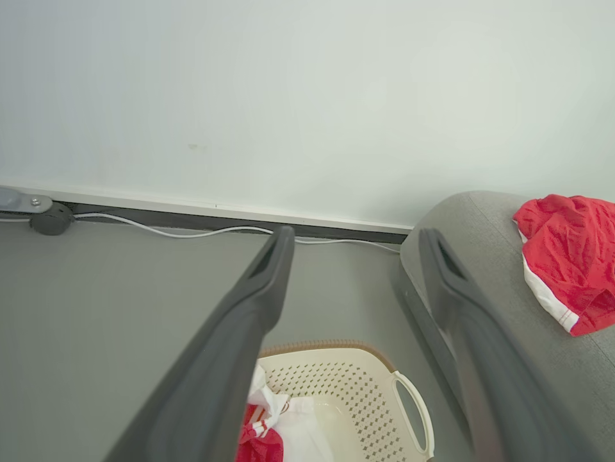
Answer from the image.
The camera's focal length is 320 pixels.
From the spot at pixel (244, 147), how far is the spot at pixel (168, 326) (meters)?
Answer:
0.300 m.
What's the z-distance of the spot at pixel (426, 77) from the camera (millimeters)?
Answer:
513 mm.
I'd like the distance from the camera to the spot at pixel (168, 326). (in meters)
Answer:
0.484 m.
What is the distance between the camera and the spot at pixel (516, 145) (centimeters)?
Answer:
67.3 cm.
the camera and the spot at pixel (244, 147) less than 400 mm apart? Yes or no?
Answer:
No.
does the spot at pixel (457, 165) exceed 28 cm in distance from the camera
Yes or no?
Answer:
Yes.
